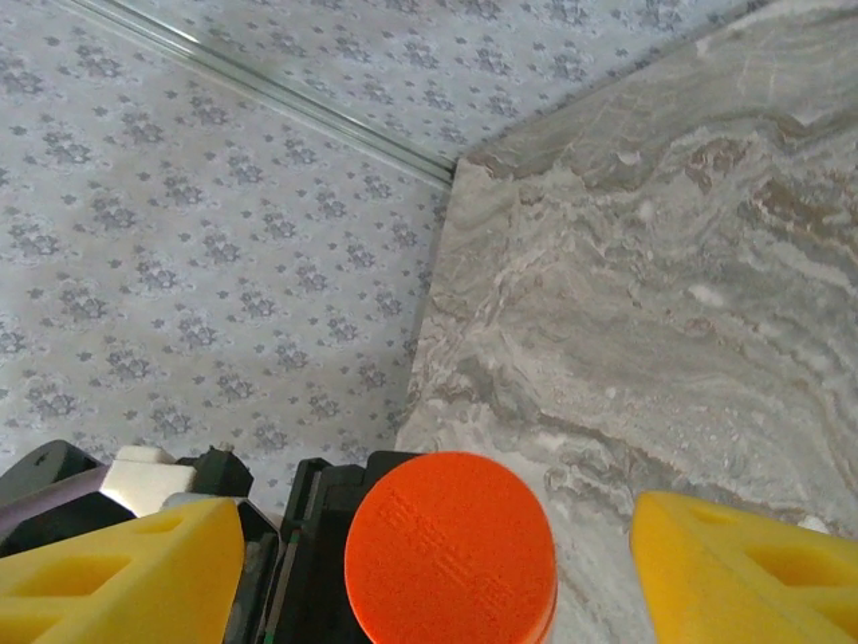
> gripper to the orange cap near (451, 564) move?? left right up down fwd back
right: 3 millimetres; down: 26 millimetres; forward: 12 millimetres
